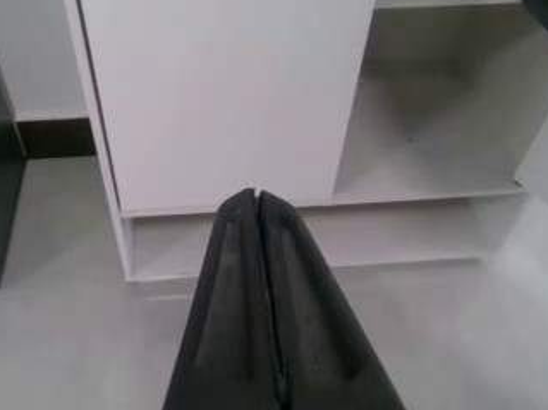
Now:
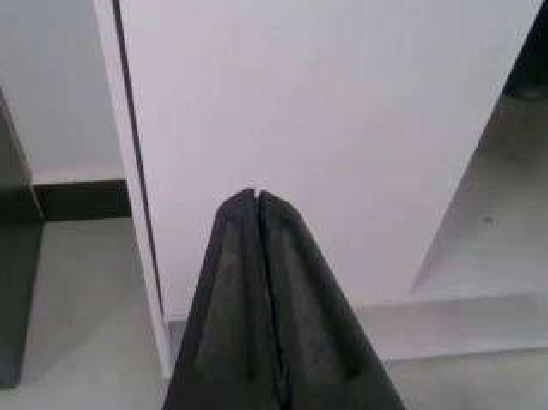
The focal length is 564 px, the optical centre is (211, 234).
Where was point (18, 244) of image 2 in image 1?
[1, 169]
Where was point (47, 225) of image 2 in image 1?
[29, 162]
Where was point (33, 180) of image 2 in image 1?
[16, 117]
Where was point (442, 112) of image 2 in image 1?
[331, 11]
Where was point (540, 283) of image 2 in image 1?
[448, 189]
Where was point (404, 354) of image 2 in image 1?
[340, 262]
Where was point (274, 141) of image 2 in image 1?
[196, 36]
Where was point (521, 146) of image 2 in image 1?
[444, 82]
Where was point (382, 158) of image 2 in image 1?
[288, 54]
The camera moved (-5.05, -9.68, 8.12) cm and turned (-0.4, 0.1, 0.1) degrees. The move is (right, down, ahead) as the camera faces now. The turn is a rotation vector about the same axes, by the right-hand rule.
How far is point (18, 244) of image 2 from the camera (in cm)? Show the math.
In image 1: (1, 169)
Lens distortion: small
With the camera's turn undone = (1, 169) rotated by (0.4, -0.1, -0.1) degrees = (0, 165)
Shift in y = 165 - 244 = -79 px
Pixels from centre = 165 - 234 = -69 px
Depth = (focal length × move down - pixels from centre × move ahead) / shift = (564 × (-9.68) - (-69) × 8.12) / (-79) = (-5459.52 - (-560.28)) / (-79) = -4899.24 / (-79) = 62.0 cm
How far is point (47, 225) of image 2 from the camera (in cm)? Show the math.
In image 1: (29, 162)
Lens distortion: small
With the camera's turn undone = (29, 162) rotated by (0.4, -0.1, -0.1) degrees = (28, 158)
Shift in y = 158 - 225 = -67 px
Pixels from centre = 158 - 234 = -76 px
Depth = (focal length × move down - pixels from centre × move ahead) / shift = (564 × (-9.68) - (-76) × 8.12) / (-67) = (-5459.52 - (-617.12)) / (-67) = -4842.4 / (-67) = 72.3 cm
